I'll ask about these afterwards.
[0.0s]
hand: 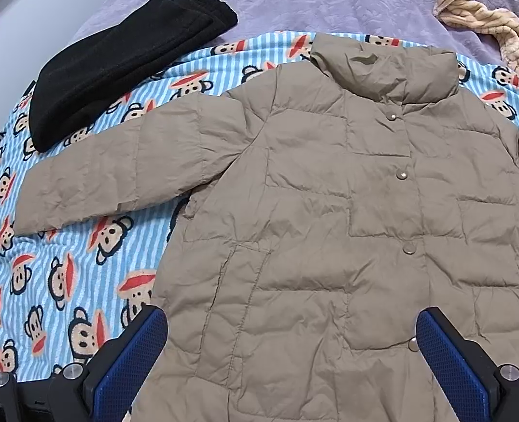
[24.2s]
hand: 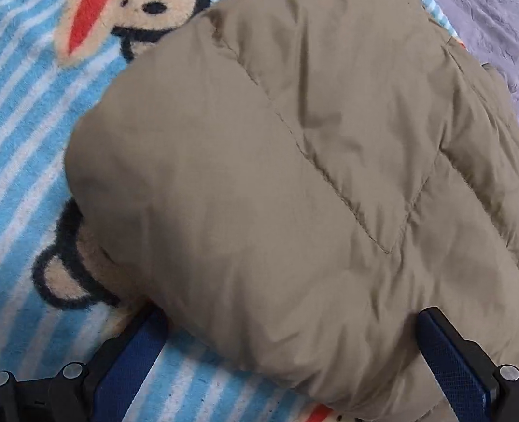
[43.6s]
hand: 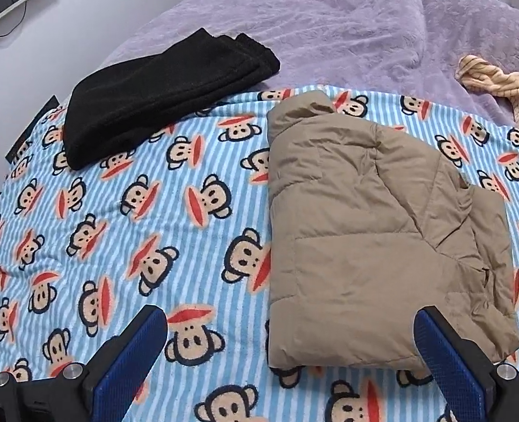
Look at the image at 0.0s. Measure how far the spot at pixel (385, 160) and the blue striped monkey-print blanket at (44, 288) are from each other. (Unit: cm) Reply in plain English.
Around 53 centimetres, point to point.
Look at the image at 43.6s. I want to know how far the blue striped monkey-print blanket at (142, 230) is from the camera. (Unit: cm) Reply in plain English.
42 centimetres or so.
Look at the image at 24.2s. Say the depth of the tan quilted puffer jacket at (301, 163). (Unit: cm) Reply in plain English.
Close to 9 centimetres.
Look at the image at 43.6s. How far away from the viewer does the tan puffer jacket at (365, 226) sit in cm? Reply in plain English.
The tan puffer jacket at (365, 226) sits about 29 centimetres away.
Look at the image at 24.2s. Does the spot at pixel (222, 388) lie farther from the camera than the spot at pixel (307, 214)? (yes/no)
Yes.
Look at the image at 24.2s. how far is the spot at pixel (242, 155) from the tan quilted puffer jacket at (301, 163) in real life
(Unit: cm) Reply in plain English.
That's roughly 2 centimetres.
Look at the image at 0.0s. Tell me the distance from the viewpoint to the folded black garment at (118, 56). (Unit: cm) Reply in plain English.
It's about 50 centimetres away.
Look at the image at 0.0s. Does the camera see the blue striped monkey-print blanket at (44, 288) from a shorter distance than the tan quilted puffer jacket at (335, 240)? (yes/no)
No.
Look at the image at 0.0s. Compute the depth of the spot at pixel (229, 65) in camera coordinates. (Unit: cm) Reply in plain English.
The camera is 48 centimetres from the spot at pixel (229, 65).
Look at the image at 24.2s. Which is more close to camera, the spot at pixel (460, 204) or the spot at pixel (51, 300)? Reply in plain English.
The spot at pixel (51, 300) is the nearer one.
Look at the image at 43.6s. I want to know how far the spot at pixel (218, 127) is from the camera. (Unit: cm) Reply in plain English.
The spot at pixel (218, 127) sits about 53 centimetres away.
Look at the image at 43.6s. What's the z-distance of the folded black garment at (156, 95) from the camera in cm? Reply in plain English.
The folded black garment at (156, 95) sits about 52 centimetres away.
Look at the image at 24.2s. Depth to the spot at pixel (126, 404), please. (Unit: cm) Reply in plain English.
Estimated at 7 centimetres.
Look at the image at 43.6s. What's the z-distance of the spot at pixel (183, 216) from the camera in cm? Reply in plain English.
Around 43 centimetres.
